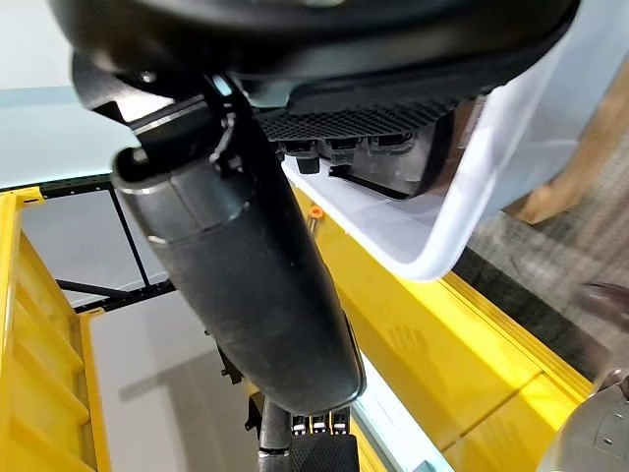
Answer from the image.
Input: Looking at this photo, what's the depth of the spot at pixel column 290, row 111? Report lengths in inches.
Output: 2.5 in
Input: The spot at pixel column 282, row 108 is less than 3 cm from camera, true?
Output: No
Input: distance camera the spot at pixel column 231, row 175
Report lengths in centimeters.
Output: 6.2 cm
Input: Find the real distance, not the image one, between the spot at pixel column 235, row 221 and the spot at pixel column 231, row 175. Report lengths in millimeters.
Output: 10 mm
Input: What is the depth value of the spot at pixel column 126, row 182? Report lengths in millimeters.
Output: 60 mm
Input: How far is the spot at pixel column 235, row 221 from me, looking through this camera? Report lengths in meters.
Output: 0.065 m
